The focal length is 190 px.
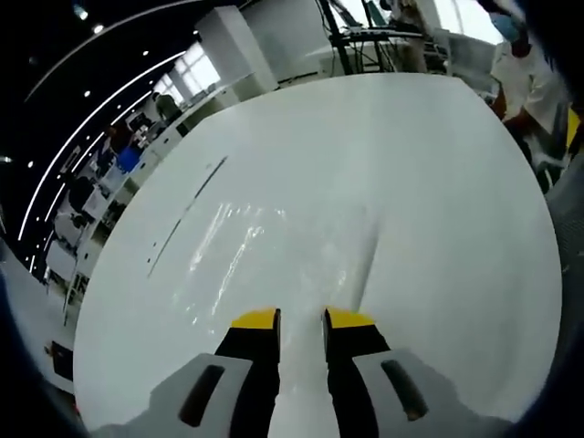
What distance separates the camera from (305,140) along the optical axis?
310mm

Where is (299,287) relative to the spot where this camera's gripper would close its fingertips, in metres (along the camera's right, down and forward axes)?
(0.004, 0.010, 0.042)

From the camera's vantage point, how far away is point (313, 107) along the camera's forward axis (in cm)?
40.0

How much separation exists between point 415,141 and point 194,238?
35.4 centimetres

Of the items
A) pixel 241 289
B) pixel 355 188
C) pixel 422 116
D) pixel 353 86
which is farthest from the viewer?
pixel 353 86

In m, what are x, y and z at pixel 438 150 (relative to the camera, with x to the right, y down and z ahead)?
(0.189, -0.094, 0.197)

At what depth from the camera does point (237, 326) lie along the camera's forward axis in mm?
79

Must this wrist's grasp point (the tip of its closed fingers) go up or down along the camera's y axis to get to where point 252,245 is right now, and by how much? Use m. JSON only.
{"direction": "up", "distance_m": 0.022}

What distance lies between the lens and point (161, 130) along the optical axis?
301.1cm

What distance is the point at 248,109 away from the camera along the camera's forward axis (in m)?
0.604

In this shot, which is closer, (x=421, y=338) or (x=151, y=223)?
(x=421, y=338)

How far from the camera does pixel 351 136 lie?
274 millimetres

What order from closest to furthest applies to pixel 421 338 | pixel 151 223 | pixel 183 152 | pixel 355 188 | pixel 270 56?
pixel 421 338, pixel 355 188, pixel 151 223, pixel 183 152, pixel 270 56

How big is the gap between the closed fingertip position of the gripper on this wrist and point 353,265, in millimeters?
64

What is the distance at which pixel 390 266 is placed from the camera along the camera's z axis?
0.482 ft

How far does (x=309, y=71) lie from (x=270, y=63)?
108.4cm

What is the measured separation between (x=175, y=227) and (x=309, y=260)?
271 mm

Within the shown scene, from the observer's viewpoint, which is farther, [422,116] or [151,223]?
[151,223]

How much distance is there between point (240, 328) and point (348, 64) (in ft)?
3.108

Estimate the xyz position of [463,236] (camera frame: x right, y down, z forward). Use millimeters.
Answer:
(153, 15, 130)

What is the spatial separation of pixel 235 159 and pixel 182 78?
6.313m

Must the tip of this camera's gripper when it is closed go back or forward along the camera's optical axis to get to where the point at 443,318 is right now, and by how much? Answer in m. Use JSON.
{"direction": "back", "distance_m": 0.021}

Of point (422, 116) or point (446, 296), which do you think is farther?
point (422, 116)

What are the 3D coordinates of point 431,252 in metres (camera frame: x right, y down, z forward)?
(0.116, 0.028, 0.138)

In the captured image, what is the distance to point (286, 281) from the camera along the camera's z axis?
174 millimetres

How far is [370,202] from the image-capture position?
193 mm

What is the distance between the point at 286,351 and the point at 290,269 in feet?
0.255
